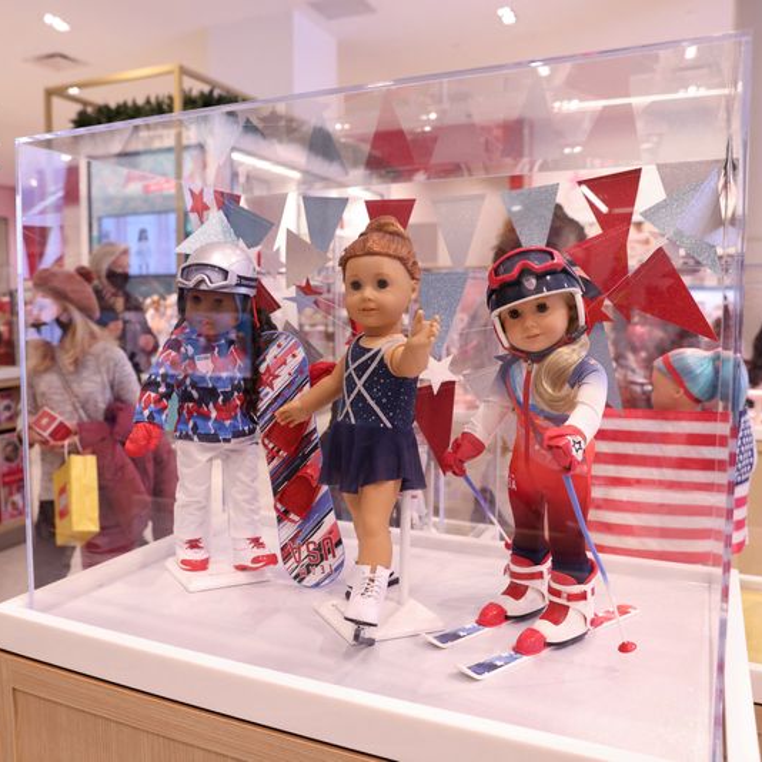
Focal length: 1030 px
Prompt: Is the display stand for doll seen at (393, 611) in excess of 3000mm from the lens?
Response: no

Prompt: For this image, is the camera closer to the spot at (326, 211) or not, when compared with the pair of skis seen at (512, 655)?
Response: no

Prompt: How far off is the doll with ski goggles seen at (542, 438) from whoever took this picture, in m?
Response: 1.184m or so.

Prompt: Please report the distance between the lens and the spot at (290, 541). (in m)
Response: Close to 1.362m.

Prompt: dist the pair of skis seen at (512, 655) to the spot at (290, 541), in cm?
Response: About 34.2cm, straight-line.

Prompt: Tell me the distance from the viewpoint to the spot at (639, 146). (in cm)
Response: It's about 113.0cm away.

